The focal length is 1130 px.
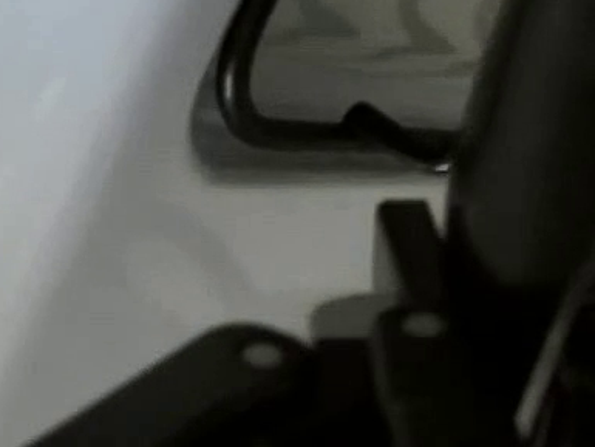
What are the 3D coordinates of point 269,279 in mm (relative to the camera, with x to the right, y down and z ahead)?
(-7, 13, 276)

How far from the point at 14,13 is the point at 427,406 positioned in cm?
11.9

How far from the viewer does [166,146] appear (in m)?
0.216

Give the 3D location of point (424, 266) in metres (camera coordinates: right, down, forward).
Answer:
(0.016, 0.005, 0.146)

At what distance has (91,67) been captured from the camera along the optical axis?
196 mm

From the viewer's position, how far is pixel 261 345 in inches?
4.79

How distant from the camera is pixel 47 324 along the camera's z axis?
223 mm

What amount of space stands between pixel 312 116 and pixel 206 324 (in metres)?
0.055

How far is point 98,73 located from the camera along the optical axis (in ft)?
0.643

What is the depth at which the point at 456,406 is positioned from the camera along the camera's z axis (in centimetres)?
10.7

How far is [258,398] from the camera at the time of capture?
11.4cm

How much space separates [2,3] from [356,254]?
135 mm

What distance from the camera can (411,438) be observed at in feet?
0.331

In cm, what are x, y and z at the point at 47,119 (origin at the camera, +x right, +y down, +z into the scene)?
(-4.5, -1.8, 19.9)

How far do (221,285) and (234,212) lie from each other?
23 millimetres

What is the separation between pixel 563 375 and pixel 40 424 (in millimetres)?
148

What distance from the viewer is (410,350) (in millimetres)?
124
